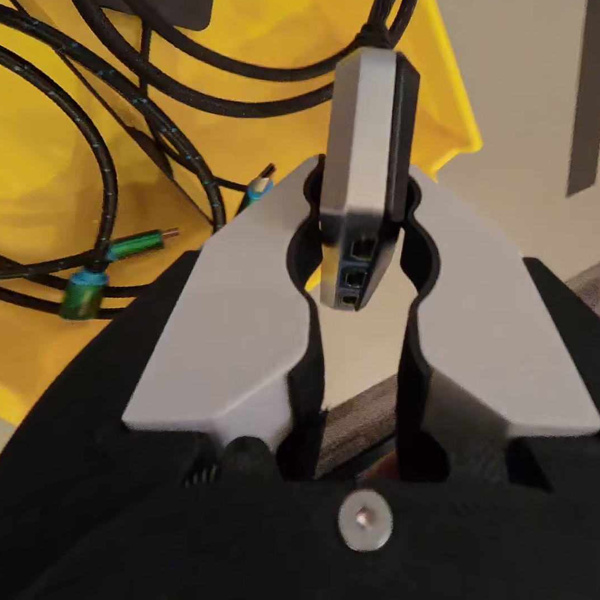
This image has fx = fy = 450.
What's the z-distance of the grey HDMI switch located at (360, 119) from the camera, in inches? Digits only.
3.5
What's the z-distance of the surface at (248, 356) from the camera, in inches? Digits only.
3.0
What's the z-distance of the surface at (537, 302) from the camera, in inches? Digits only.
3.1
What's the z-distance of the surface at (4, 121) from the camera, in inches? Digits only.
9.6
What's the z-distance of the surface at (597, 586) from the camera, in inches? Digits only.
1.9
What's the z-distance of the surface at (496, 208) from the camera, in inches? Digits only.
16.2
